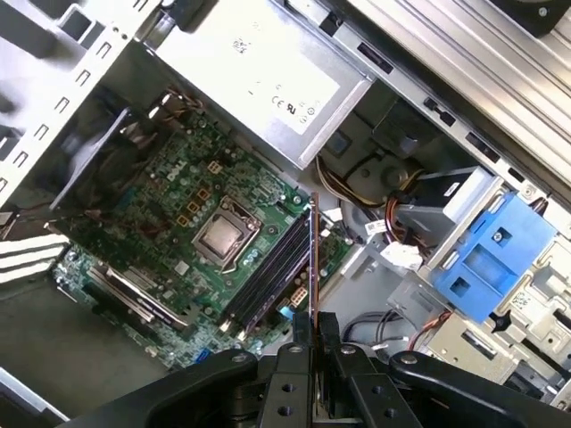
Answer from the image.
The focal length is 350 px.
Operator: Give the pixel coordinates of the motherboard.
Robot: 177,195
